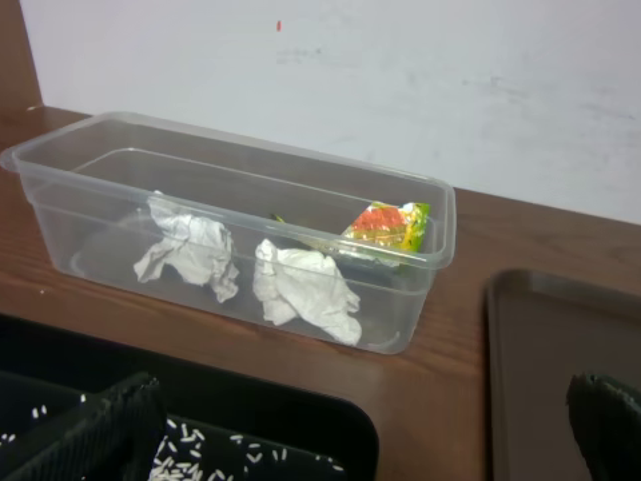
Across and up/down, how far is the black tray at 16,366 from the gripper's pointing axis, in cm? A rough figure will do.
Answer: 21 cm left, 11 cm down
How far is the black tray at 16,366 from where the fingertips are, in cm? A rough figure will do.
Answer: approximately 27 cm
